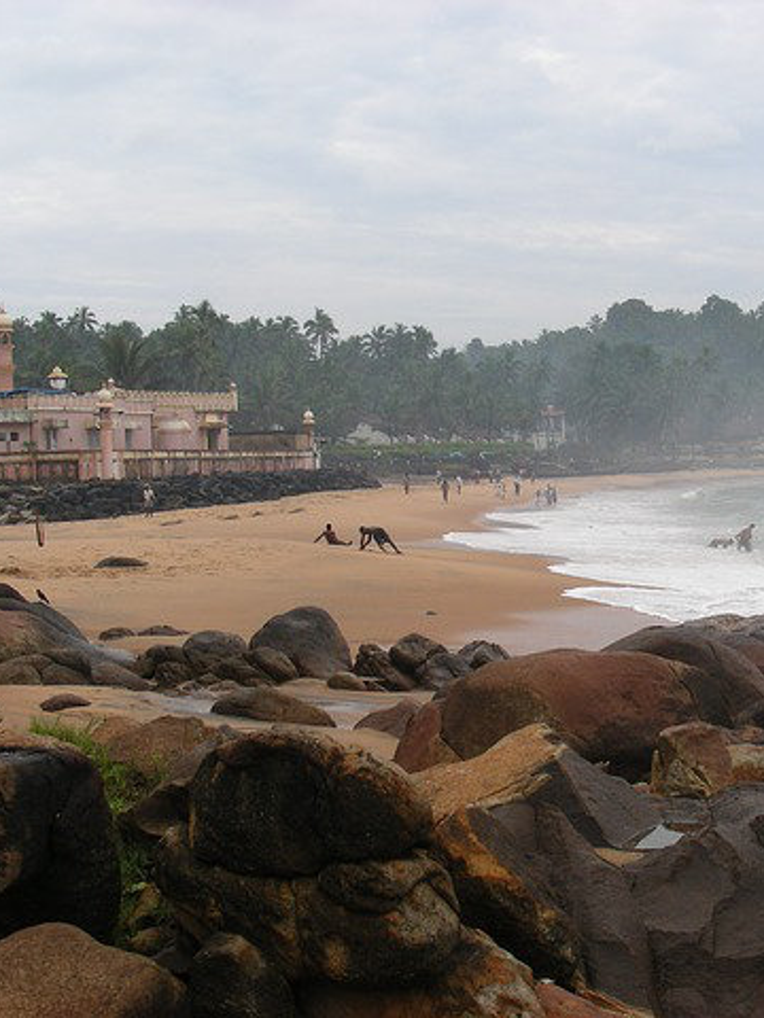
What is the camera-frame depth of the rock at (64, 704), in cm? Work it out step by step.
Opposite edges: (40, 709), (89, 700)
Actual size across the view ≈ 37.9 cm
Size in the image = √((89 - 40)² + (709 - 700)²) = 50 px
Focal length ≈ 1380 px
Depth = focal length · actual size / size in the image = 1380 · 37.9 / 50 = 1046.0 cm
